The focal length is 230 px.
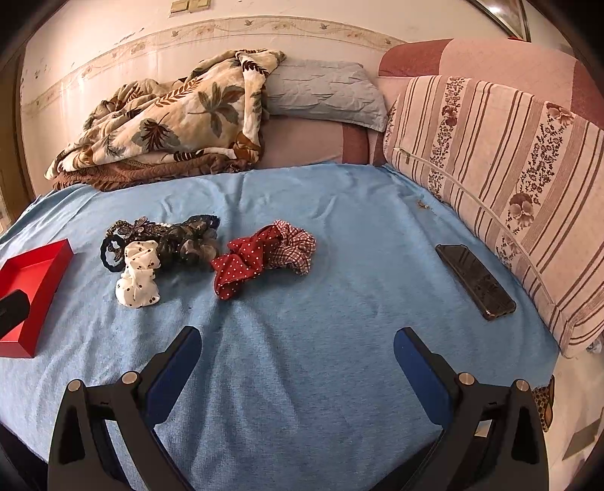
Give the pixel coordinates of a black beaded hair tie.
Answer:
(121, 236)

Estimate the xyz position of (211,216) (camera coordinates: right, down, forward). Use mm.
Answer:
(-147, -74, 372)

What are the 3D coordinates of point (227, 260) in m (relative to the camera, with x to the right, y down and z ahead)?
(-0.071, 0.000, 0.226)

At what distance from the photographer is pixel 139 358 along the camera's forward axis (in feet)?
0.555

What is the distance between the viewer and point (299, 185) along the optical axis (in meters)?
0.500

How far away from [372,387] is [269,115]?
668 millimetres

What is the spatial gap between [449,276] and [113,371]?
1.386 feet

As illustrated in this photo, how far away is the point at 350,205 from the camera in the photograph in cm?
43.6

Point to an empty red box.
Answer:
[28, 291]

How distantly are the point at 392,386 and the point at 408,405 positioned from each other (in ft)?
0.080

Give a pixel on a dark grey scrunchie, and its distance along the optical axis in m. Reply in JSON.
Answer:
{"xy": [188, 237], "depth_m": 0.259}

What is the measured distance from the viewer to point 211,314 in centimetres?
22.5

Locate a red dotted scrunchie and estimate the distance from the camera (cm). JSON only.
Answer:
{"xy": [242, 264], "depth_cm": 21.3}

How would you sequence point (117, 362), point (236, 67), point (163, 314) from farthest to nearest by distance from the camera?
point (236, 67), point (163, 314), point (117, 362)

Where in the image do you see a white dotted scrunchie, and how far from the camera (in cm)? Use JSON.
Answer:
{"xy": [137, 273], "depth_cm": 19.6}

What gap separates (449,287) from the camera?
264 millimetres

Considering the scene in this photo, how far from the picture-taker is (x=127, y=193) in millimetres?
481

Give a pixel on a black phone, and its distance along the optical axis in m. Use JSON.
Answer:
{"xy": [473, 280], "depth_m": 0.266}

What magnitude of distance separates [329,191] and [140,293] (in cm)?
40.7

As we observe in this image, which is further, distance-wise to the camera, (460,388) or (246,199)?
(246,199)

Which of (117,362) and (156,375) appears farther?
(117,362)

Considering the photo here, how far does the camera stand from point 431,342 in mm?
202

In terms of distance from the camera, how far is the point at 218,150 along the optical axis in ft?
1.823
